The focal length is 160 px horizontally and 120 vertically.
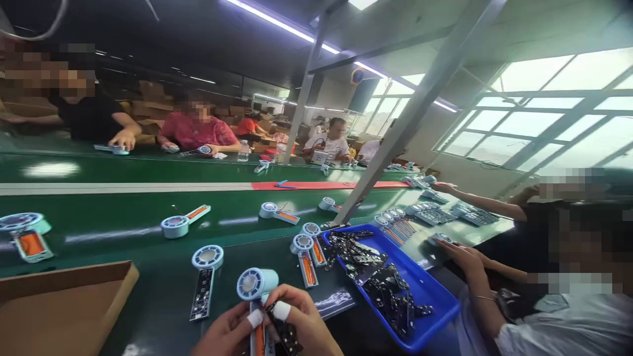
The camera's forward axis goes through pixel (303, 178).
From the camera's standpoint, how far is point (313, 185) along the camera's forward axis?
941 mm

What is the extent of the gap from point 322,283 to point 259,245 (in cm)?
21.2

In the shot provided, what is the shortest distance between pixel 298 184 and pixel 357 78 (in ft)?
3.57

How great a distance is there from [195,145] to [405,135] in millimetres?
1239

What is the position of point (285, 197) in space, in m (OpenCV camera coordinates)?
(-0.094, 0.138, 0.834)

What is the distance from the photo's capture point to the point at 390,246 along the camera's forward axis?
55.7cm

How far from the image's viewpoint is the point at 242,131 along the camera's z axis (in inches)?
117.76

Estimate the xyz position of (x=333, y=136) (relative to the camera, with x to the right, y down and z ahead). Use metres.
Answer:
(0.303, -0.573, 1.579)

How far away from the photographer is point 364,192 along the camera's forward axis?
1.673 feet

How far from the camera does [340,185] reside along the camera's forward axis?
40.17 inches

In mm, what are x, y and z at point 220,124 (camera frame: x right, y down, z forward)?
(-571, -497, 1068)

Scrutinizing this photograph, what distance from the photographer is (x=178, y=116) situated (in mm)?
1000

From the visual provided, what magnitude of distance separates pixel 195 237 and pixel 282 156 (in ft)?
2.79

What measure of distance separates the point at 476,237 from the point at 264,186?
49.69 inches

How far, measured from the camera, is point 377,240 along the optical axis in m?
0.58

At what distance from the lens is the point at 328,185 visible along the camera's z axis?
0.98m

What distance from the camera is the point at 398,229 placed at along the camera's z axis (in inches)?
25.07

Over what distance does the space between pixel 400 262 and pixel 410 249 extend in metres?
0.14
